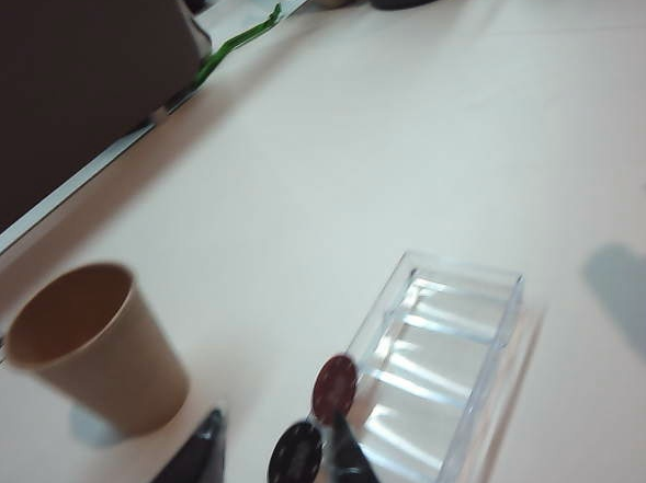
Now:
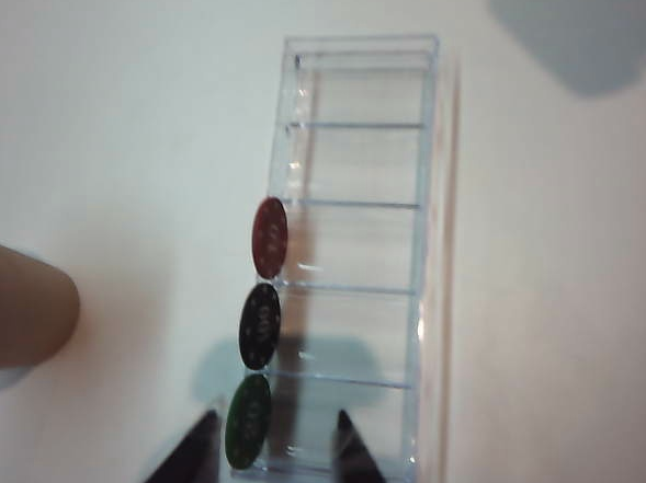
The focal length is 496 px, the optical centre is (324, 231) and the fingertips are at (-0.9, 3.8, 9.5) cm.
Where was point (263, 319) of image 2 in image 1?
[299, 458]
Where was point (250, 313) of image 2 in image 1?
[290, 439]
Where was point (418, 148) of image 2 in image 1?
[485, 362]
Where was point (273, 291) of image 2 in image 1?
[319, 439]
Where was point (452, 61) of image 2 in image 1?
[539, 308]
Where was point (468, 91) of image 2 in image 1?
[544, 330]
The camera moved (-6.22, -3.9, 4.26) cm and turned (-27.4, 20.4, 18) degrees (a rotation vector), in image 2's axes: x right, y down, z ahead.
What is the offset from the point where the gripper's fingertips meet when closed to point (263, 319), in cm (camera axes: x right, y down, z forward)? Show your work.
In image 1: (299, 458)
Lens distortion: small
Corrected for the turn = (299, 458) rotated by (27.4, -20.4, -18) degrees = (157, 238)
Parallax in x = 157 - 263 = -106 px
Pixels from centre = 157 - 324 = -167 px
Depth = (focal length × move right - pixels from centre × move ahead) / parallax = (496 × (-6.22) - (-167) × 4.26) / (-106) = (-3085.12 - (-711.42)) / (-106) = -2373.7 / (-106) = 22.4 cm
Right of the camera = (x - centre x) × depth / focal length = (263 - 324) × 22.4 / 496 = -2.8 cm
Down from the camera = (y - centre y) × depth / focal length = (319 - 231) × 22.4 / 496 = 4.0 cm
Offset = (right, down, depth) - fingertips = (-2.8, 4.0, 22.4) - (-0.9, 3.8, 9.5) = (-1.9, 0.2, 12.9) cm
Between the fingers? no
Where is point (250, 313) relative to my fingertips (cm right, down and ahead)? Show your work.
In image 1: (290, 439)
Lens distortion: small
Corrected for the turn = (290, 439) rotated by (27.4, -20.4, -18) degrees = (141, 226)
Parallax in x = 141 - 250 = -109 px
Pixels from centre = 141 - 324 = -183 px
Depth = (focal length × move right - pixels from centre × move ahead) / parallax = (496 × (-6.22) - (-183) × 4.26) / (-109) = (-3085.12 - (-779.58)) / (-109) = -2305.54 / (-109) = 21.2 cm
Right of the camera = (x - centre x) × depth / focal length = (250 - 324) × 21.2 / 496 = -3.2 cm
Down from the camera = (y - centre y) × depth / focal length = (313 - 231) × 21.2 / 496 = 3.5 cm
Offset = (right, down, depth) - fingertips = (-3.2, 3.5, 21.2) - (-0.9, 3.8, 9.5) = (-2.3, -0.3, 11.7) cm
Between the fingers? no
